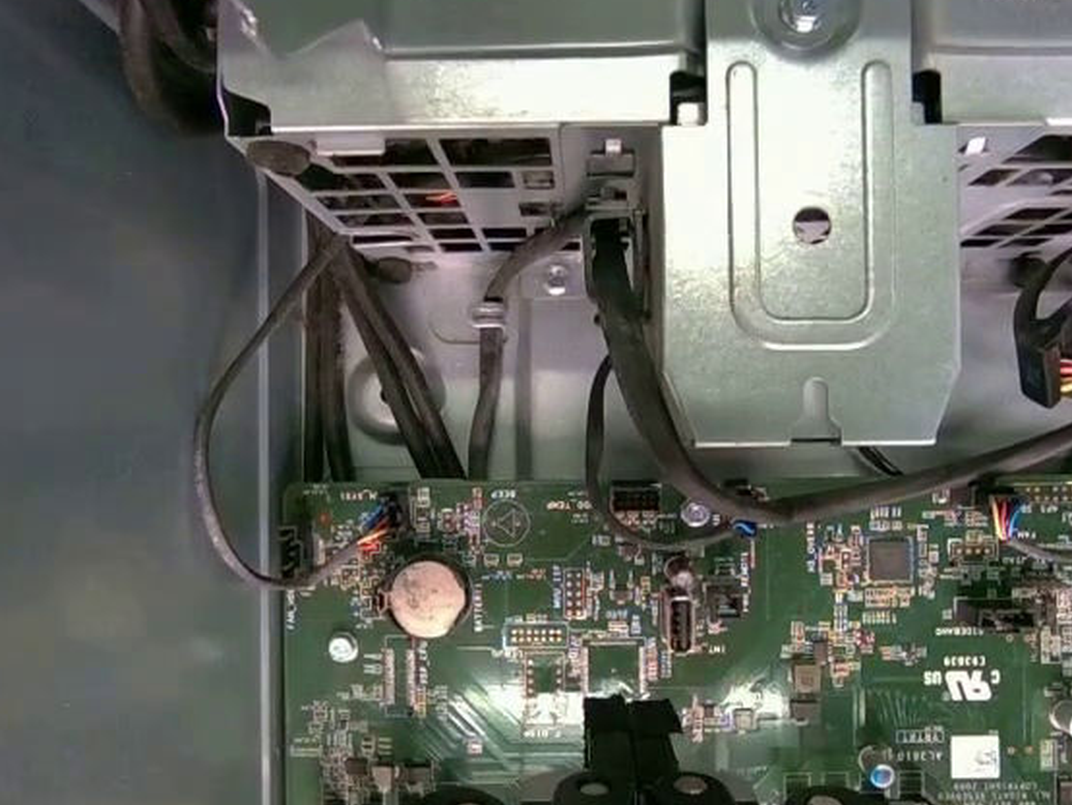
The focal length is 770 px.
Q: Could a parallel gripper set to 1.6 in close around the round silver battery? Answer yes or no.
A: Yes
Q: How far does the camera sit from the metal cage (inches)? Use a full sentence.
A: The distance from the camera to the metal cage comes out to 4.9 in.
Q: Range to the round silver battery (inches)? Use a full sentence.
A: The z-distance from the camera to the round silver battery is 7.8 in.
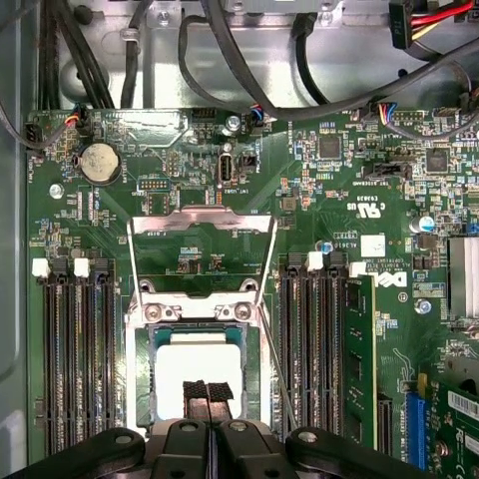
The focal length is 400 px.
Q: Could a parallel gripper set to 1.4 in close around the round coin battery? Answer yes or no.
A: Yes
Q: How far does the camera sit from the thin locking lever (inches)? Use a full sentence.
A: The distance from the camera to the thin locking lever comes out to 8.1 in.
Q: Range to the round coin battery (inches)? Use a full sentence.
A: The z-distance from the camera to the round coin battery is 8.1 in.
